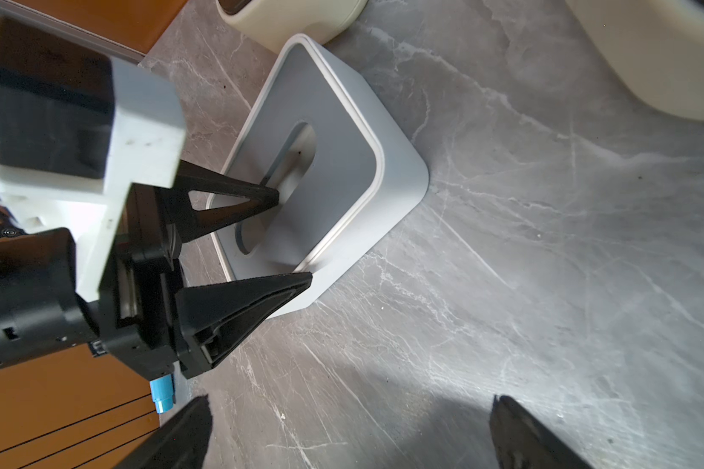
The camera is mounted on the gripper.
In the wrist camera view, aligning the jaws with the cream boxes at [681, 66] takes a move of 4 inches right and 4 inches up.
Along the tool axis, the cream boxes at [681, 66] sits beyond the tool tip by 2 inches.
